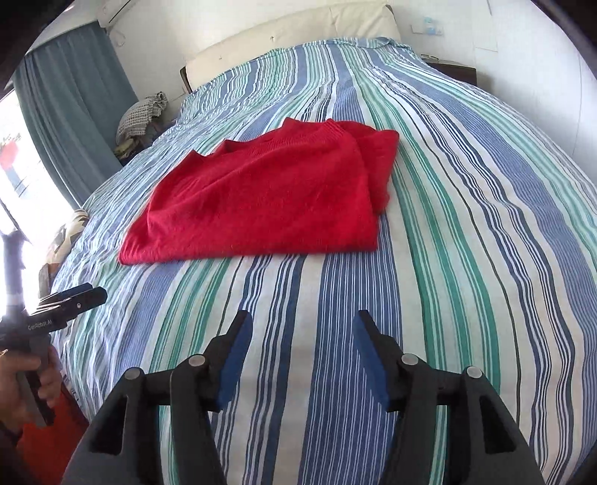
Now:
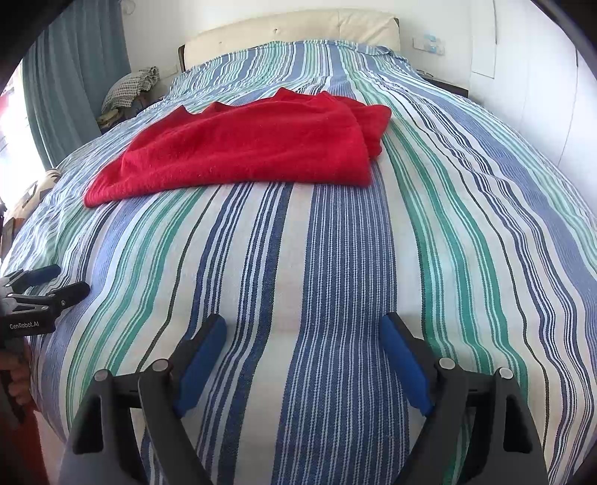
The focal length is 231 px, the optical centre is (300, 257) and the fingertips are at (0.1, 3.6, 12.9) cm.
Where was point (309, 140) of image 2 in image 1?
[317, 202]
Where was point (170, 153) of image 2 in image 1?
[191, 218]
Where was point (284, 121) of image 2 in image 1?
[292, 176]
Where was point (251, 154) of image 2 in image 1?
[265, 225]
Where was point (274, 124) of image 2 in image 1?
[283, 182]
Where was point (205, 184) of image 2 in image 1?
[229, 256]
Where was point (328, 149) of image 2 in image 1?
[337, 214]
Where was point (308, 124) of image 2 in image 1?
[315, 179]
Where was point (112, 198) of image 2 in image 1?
[145, 261]
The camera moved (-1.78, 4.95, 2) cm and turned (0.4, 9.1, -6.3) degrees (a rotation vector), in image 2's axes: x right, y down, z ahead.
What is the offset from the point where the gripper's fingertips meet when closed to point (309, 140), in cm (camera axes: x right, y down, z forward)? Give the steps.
Same point in image 1: (317, 202)
Lens distortion: too large to triangulate
Estimated depth ~ 18.1 cm
Right of the camera ~ 0.8 cm
Down from the camera ~ -10.1 cm
From the fingertips = (right, down, depth) - fingertips = (0.8, -10.1, 18.1) - (0.1, 3.6, 12.9) = (0.7, -13.7, 5.2) cm
Between the fingers? no
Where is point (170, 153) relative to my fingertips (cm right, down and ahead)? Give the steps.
Same point in image 1: (191, 218)
Lens distortion: too large to triangulate
Estimated depth ~ 20.3 cm
Right of the camera ~ -14.1 cm
Down from the camera ~ -11.3 cm
From the fingertips = (right, down, depth) - fingertips = (-14.1, -11.3, 20.3) - (0.1, 3.6, 12.9) = (-14.2, -14.9, 7.4) cm
Between the fingers? no
